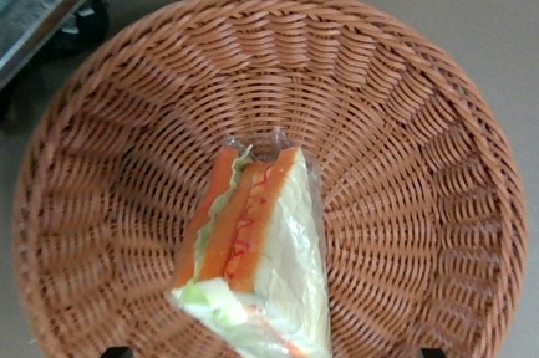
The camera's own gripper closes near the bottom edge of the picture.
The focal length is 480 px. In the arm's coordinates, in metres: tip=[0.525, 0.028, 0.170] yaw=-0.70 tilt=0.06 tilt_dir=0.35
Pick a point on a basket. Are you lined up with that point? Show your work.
Basket: pixel (425, 211)
Where the gripper would land: (284, 305)
Offset right in the picture ≈ 0.088 m
Offset up in the picture ≈ 0.028 m
Picture right, in the arm's axes = (cos(yaw), sin(yaw)) = (cos(-0.70), sin(-0.70)) = (0.765, -0.644)
Picture up, in the arm's axes = (-sin(yaw), cos(yaw)) = (0.644, 0.765)
Move = offset right × picture right + offset up × picture up = 0.088 × (0.765, -0.644) + 0.028 × (0.644, 0.765) = (0.085, -0.035) m
Target = tip + move = (0.525, 0.028) + (0.085, -0.035) = (0.610, -0.007) m
Distance to move = √(0.085² + (-0.035)²) = 0.092 m
Lined up (within 0.02 m)? 0.092 ≥ 0.02, so no
